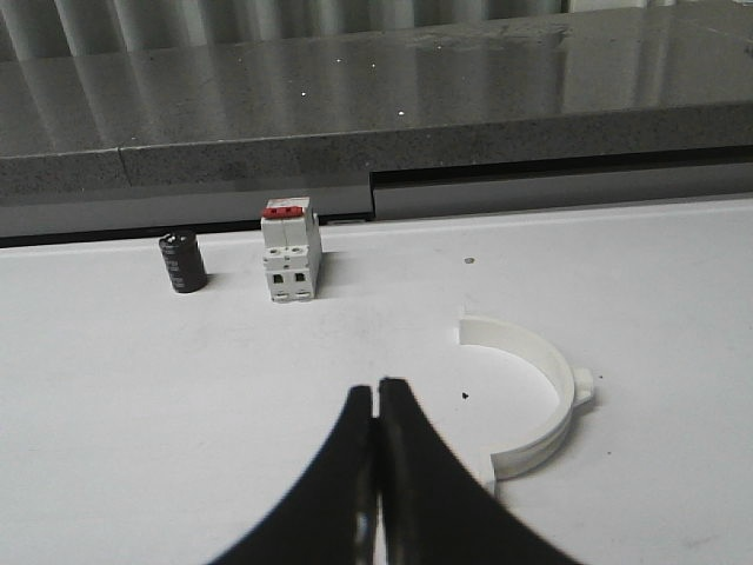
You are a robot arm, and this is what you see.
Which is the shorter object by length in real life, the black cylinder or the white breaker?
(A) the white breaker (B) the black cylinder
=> (B)
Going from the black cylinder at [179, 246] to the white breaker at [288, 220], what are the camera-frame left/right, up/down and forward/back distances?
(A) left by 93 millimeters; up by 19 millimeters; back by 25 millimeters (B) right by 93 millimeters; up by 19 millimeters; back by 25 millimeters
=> (B)
